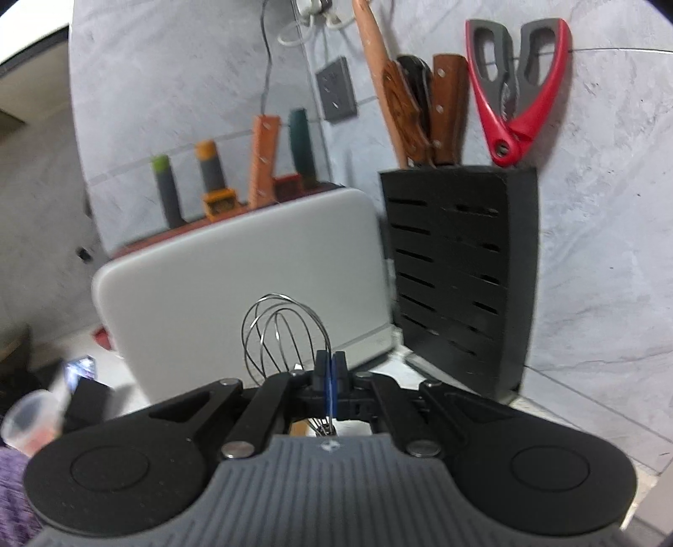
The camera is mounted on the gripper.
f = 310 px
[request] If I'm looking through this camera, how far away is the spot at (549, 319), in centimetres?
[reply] I'd estimate 25.0 cm.
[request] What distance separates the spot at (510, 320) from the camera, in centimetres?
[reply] I'd say 24.3 cm.
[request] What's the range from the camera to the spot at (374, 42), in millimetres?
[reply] Around 257 mm.
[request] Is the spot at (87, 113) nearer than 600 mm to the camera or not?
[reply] yes
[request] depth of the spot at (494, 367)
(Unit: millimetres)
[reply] About 268 mm.
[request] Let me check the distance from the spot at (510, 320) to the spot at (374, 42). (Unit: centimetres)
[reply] Just about 30.6 cm.
